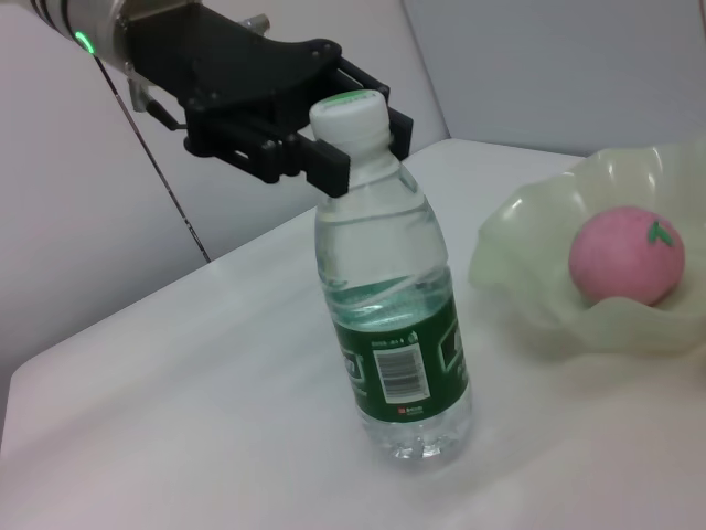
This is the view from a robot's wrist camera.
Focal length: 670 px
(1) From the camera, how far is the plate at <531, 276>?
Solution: 46.0 centimeters
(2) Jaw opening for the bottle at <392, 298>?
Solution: 6.0 centimeters
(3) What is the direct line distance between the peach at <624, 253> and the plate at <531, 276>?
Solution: 7.9 centimeters
